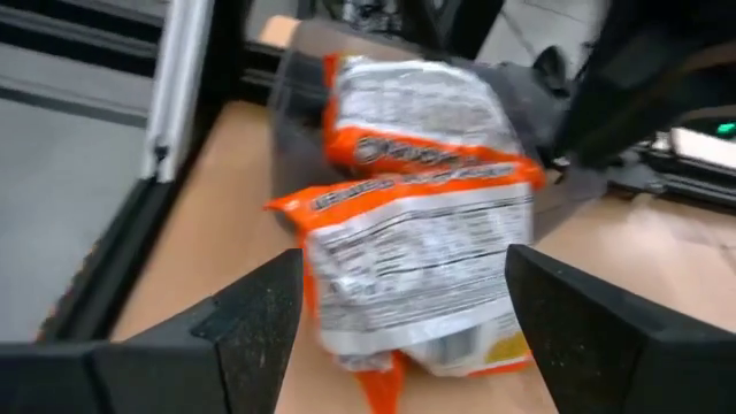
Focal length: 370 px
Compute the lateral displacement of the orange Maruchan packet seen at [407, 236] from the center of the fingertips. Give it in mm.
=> right by 7 millimetres
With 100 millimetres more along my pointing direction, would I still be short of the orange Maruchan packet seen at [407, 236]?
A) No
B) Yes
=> A
